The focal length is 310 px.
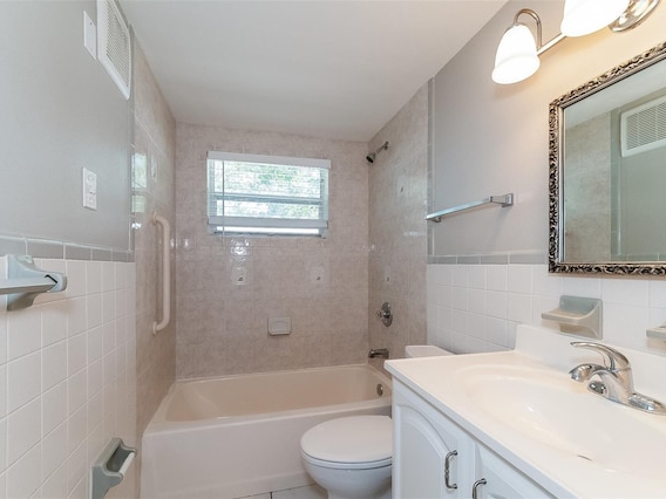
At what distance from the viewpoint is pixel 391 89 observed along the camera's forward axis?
1.88m

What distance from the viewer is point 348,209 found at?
2.66 m

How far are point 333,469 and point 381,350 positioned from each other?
3.56ft

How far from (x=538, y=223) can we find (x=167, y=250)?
1.71 m

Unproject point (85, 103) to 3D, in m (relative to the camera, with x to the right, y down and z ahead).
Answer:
(-0.78, -0.46, 0.98)

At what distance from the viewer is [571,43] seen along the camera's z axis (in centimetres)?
101

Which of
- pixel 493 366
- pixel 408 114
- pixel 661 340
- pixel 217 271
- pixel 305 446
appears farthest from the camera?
pixel 217 271

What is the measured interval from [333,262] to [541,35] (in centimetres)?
191

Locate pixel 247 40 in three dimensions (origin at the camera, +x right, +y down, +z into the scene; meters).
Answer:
(-0.39, -0.97, 1.45)

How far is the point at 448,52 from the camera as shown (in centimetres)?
154

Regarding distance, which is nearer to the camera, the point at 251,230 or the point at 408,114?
the point at 408,114

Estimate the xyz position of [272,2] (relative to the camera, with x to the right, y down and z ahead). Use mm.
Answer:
(-238, -971, 1232)

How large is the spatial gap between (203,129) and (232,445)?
2.11 m

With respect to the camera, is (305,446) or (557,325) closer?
(557,325)

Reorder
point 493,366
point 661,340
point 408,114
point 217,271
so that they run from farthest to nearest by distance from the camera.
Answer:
point 217,271, point 408,114, point 493,366, point 661,340

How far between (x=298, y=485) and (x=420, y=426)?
1200 millimetres

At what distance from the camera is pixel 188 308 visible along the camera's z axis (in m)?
2.33

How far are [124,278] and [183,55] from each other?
1.12 m

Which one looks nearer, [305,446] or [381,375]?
[305,446]

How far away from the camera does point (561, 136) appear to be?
1027 millimetres

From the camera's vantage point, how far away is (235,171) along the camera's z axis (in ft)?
7.92

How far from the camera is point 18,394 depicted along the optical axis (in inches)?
27.3

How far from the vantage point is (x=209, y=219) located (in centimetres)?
235
